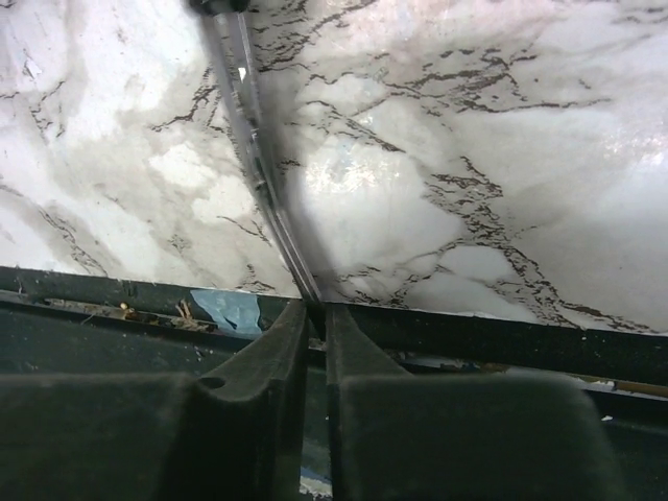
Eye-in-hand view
[INFO] farther target (the surface at column 510, row 36, the surface at column 103, row 71): surface at column 103, row 71
[INFO] the surface at column 602, row 266 depth (centimeters): 9.5
[INFO] the surface at column 84, row 117 distance to camera (centimeters): 14.6
[INFO] farther item, the surface at column 129, row 106 vs the surface at column 483, row 110: surface at column 129, row 106
[INFO] the surface at column 129, row 106 / the surface at column 103, row 71 distance (centimeters): 1.4
[INFO] measured depth of the surface at column 495, row 176 (centimeters): 9.6
